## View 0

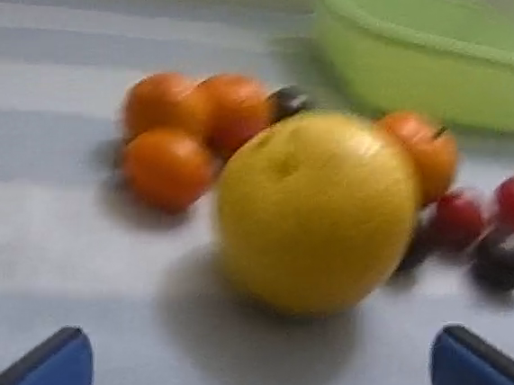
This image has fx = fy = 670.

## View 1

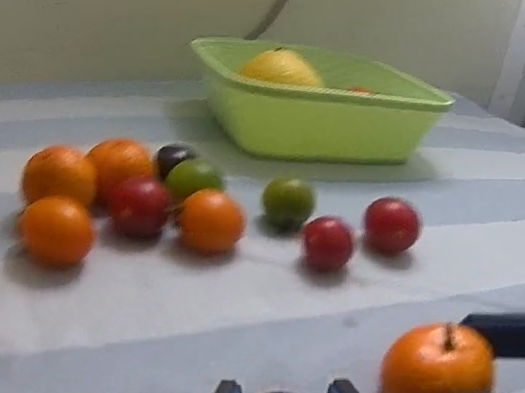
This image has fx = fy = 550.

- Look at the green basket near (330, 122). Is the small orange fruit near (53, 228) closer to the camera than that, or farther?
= closer
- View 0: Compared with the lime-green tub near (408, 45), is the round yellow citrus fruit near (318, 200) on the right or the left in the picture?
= left
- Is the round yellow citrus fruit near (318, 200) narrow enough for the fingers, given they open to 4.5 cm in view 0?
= No.
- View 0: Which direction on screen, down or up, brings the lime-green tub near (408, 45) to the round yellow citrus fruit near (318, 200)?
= down
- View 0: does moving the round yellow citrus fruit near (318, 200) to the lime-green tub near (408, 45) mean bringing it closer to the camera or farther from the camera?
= farther
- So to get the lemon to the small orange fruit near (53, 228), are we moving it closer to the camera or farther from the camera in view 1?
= closer
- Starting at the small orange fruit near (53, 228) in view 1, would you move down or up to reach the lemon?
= up
